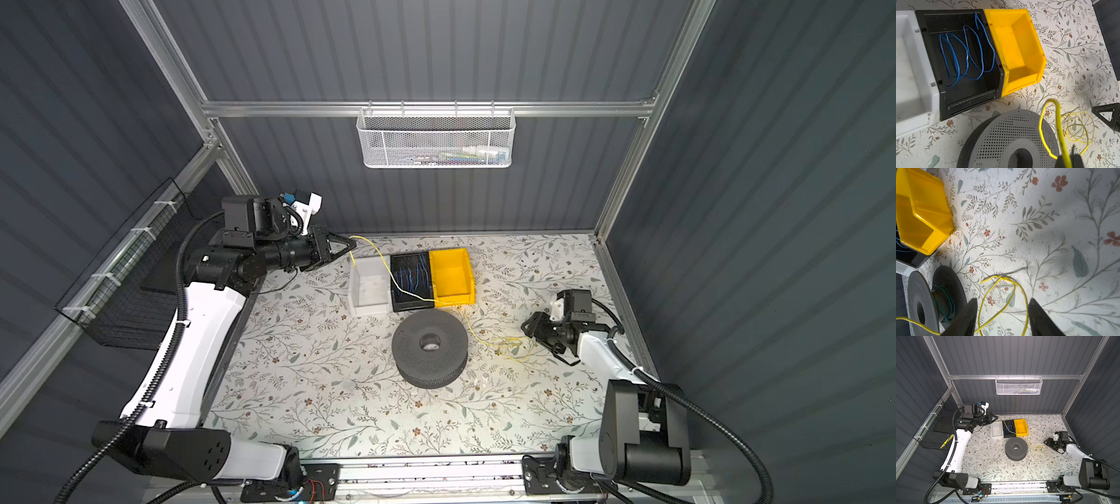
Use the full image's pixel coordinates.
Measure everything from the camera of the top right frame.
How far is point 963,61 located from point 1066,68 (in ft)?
1.051

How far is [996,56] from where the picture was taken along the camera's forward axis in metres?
0.426

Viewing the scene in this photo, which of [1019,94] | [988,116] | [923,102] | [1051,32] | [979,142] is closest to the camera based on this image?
[979,142]

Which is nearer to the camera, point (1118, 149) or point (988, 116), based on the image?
point (988, 116)

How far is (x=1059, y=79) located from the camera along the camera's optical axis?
59.8 cm

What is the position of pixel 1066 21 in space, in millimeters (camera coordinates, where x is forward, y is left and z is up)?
(675, -212, 215)

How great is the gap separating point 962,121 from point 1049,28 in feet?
1.203

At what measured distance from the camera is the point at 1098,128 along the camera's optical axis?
628 millimetres

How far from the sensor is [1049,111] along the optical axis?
55.6cm

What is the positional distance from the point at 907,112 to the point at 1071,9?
1.949ft

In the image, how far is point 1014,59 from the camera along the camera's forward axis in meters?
0.536

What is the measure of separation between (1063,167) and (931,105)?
1.061ft

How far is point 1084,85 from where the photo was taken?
0.646m

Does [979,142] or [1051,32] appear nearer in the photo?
[979,142]

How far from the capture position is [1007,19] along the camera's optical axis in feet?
1.647

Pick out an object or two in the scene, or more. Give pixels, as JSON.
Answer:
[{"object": "yellow wire", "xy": [1061, 136]}]

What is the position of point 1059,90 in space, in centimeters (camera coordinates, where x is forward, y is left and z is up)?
(59.0, -16.0, -2.0)

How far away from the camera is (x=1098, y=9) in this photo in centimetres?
84.2
